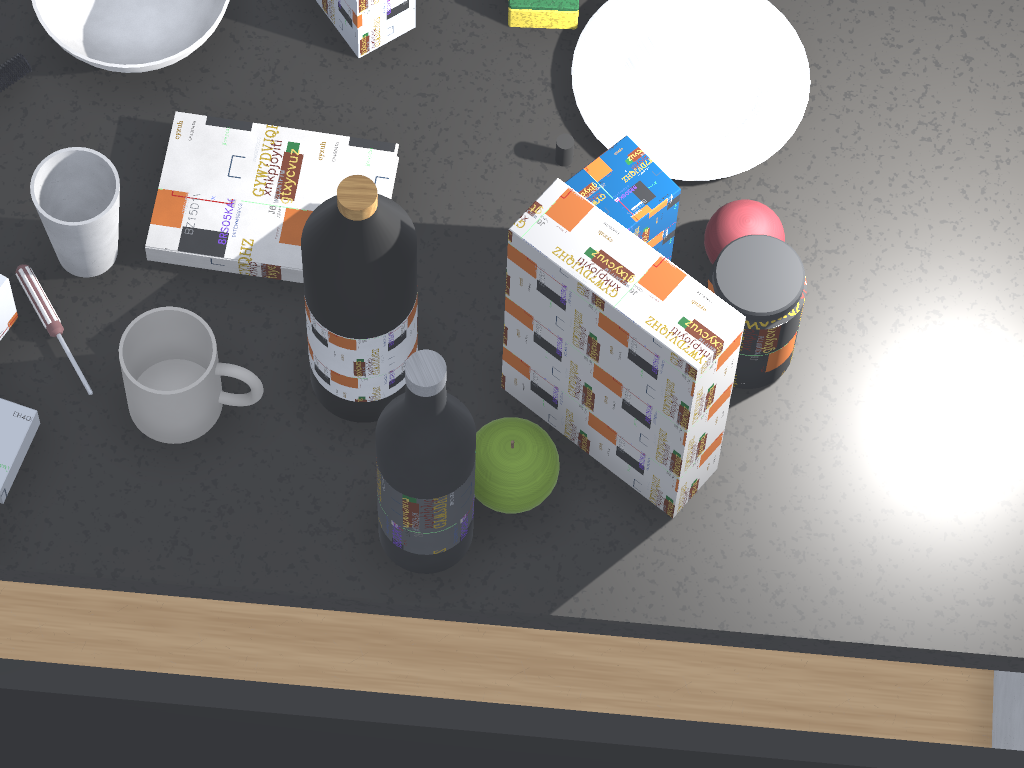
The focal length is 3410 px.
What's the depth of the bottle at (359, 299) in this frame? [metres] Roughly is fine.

Around 2.6 meters.

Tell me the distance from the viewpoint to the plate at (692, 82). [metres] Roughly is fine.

Around 2.9 meters.

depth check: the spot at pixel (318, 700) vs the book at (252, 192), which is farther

The book at (252, 192).

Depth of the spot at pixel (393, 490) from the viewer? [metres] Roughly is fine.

Around 2.6 meters.

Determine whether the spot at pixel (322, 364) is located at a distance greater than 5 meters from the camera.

No.

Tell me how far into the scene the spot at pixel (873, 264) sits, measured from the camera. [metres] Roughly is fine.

Around 2.8 meters.

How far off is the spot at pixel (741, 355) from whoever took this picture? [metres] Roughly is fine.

Around 2.7 meters.

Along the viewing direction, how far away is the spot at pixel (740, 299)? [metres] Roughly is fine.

Around 2.7 meters.

